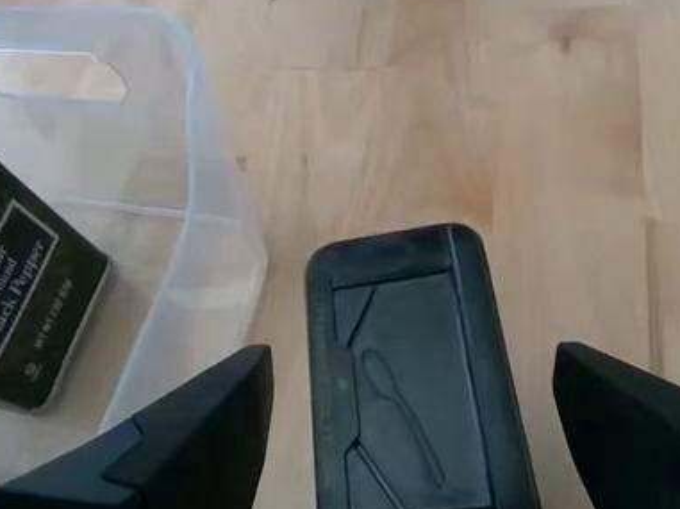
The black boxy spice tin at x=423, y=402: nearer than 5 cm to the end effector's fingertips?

Yes

